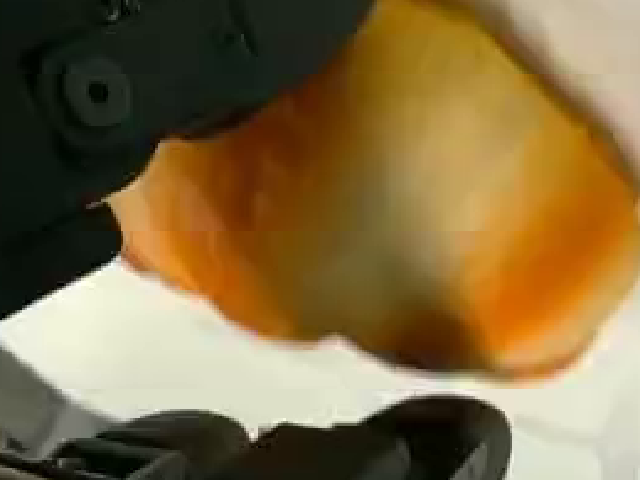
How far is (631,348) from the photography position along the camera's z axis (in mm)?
218

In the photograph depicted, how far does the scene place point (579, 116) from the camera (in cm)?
15.6

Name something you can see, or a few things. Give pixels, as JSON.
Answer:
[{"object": "bread", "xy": [417, 200]}]

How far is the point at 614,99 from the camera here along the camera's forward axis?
0.149 m

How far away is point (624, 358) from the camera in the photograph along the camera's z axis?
0.732ft
